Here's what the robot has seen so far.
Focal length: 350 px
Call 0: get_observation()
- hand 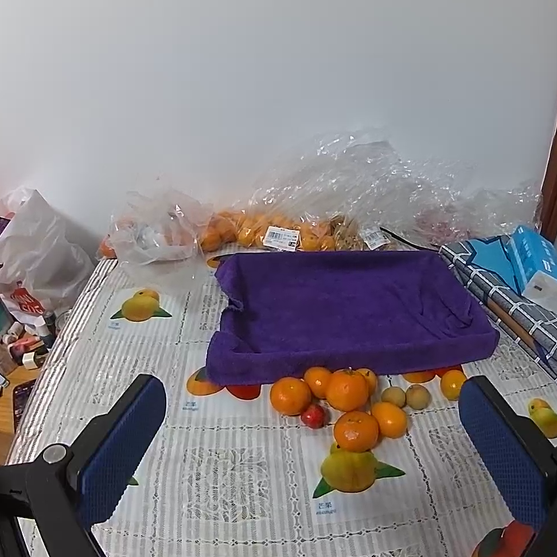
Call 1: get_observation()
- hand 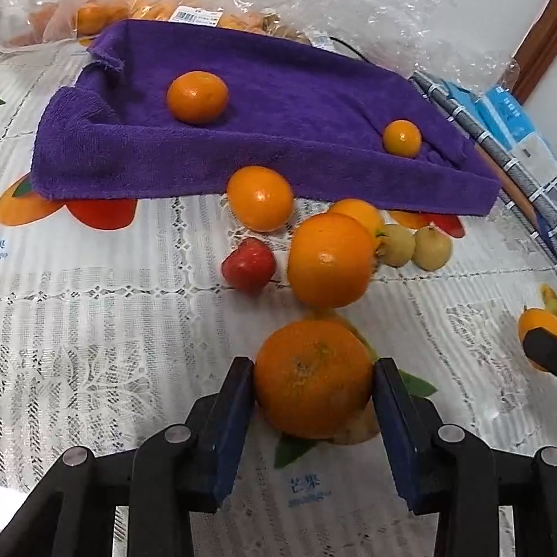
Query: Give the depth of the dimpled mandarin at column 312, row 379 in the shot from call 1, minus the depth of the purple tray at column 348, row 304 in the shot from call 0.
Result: -15.1 inches
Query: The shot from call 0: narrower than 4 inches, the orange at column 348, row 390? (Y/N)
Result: Y
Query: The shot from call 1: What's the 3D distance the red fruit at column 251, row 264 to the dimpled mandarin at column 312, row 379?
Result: 2.4 inches
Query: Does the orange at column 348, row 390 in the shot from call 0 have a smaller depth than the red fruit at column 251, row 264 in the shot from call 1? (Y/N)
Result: N
